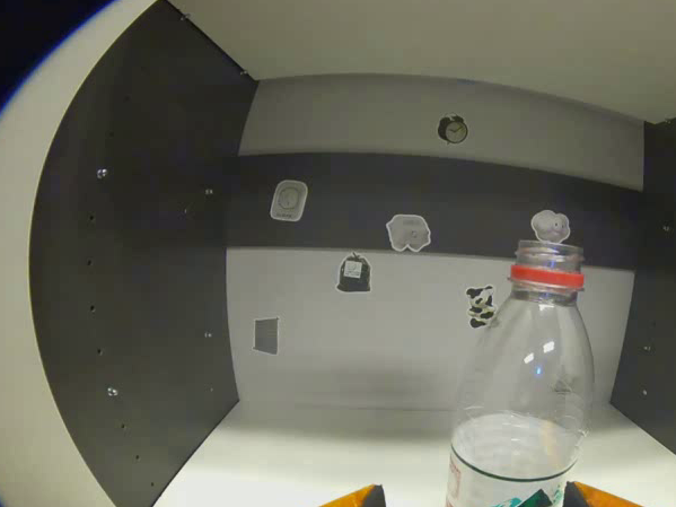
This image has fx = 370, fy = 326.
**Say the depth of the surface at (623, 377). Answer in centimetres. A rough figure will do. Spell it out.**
Thirty-two centimetres

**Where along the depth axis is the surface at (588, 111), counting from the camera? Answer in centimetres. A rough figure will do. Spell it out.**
Thirty-four centimetres

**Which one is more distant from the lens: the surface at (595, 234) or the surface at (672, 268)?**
The surface at (595, 234)

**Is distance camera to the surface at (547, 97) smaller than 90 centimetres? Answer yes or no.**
Yes

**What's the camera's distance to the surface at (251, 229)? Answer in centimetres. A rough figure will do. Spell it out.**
Forty-one centimetres

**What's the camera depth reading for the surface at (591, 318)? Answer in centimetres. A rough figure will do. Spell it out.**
Thirty-five centimetres

